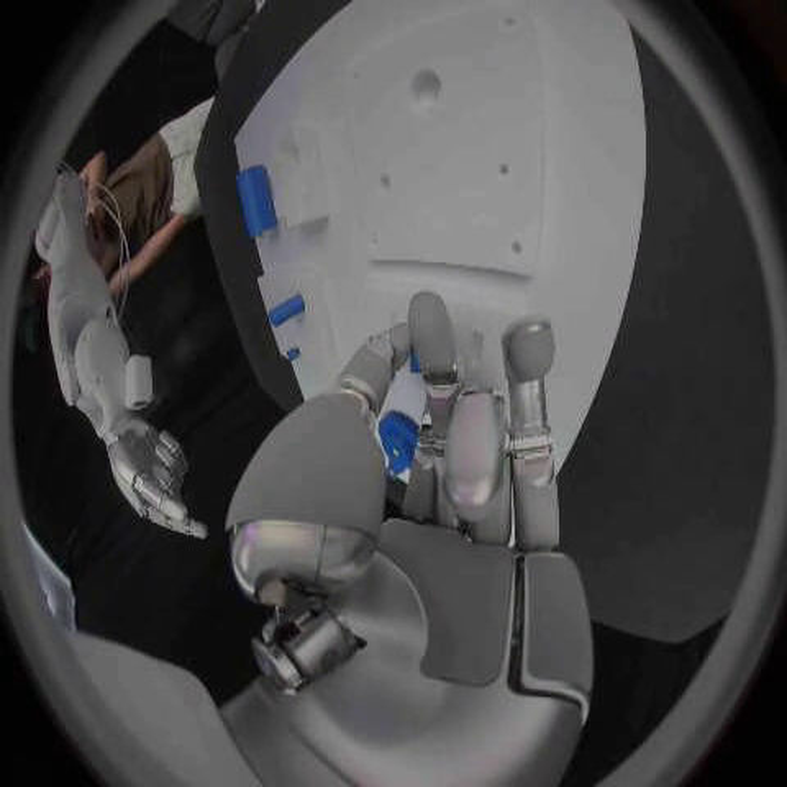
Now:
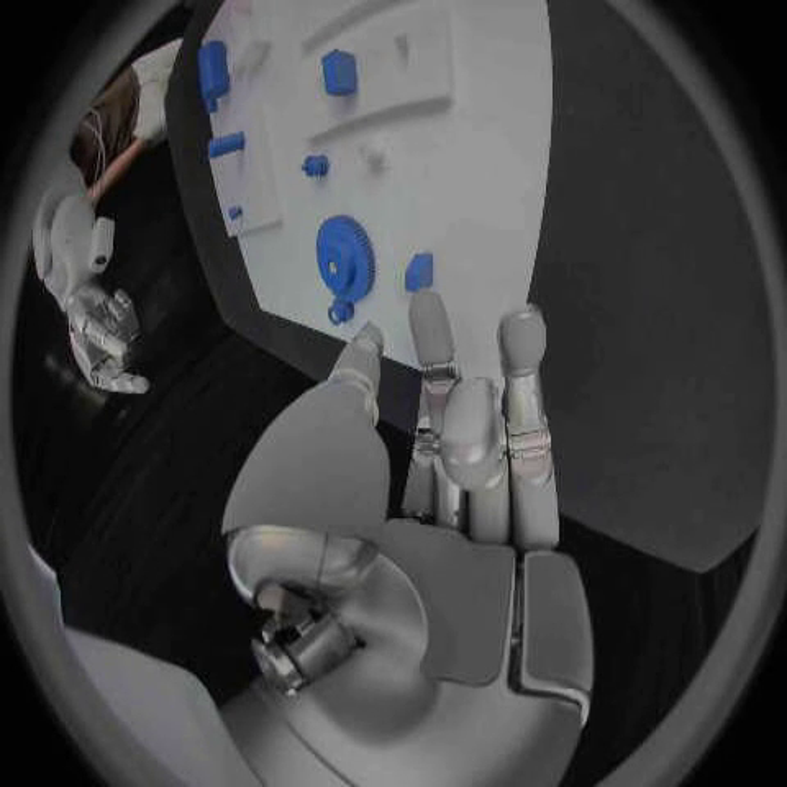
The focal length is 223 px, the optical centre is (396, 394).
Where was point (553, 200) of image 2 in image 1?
[570, 462]
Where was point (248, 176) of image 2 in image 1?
[307, 333]
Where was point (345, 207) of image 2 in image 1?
[408, 409]
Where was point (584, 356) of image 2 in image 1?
[576, 532]
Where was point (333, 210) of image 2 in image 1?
[397, 405]
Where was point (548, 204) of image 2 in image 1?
[566, 463]
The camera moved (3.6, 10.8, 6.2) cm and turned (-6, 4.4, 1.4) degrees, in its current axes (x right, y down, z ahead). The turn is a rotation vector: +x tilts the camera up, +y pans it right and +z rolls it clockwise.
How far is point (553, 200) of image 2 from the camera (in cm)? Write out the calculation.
In image 1: (570, 462)
Lens distortion: too large to triangulate
Depth ≈ 8.6 cm
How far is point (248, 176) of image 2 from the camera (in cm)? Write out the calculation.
In image 1: (307, 333)
Lens distortion: too large to triangulate
Depth ≈ 16.2 cm
